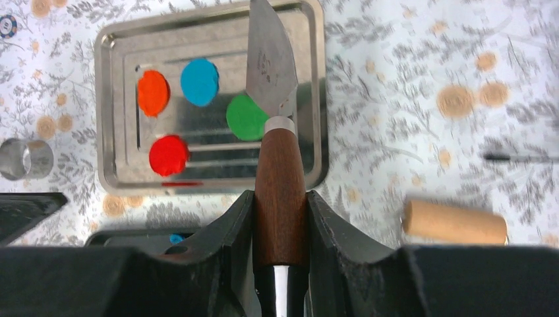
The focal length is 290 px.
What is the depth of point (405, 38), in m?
0.347
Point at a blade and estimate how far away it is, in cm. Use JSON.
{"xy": [270, 61], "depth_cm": 20.3}
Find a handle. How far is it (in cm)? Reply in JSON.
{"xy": [280, 231], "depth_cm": 11.2}
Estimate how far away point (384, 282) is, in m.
0.042
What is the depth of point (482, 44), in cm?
32.8
